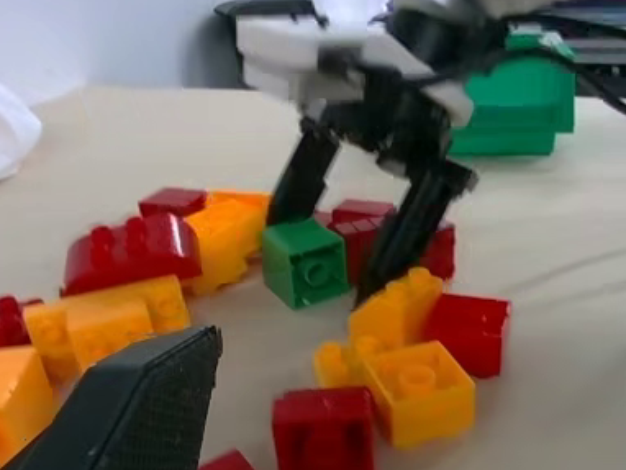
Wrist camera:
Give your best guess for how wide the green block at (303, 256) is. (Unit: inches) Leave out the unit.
1.7
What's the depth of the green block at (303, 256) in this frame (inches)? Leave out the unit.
12.1
